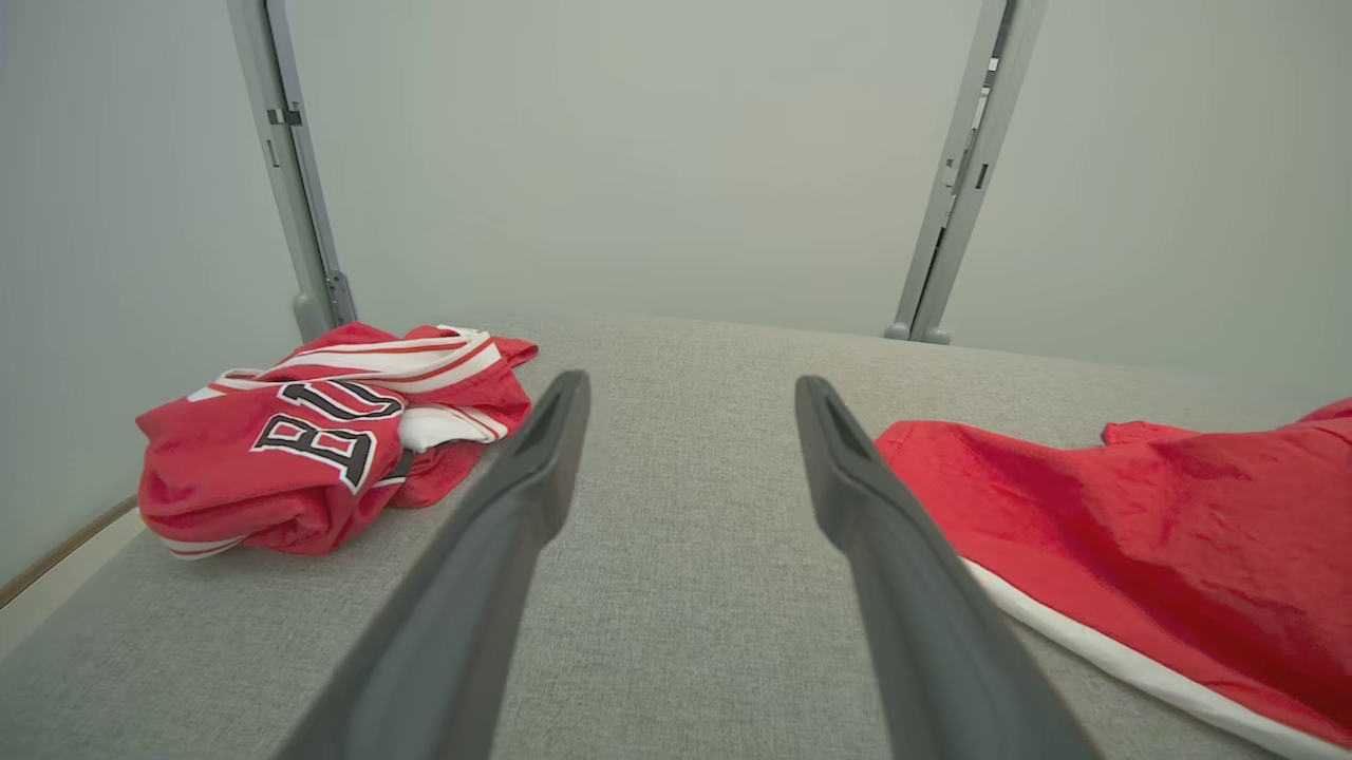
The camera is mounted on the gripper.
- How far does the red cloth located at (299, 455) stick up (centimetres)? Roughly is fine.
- 7 cm
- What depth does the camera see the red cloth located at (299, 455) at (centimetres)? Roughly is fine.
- 22 cm
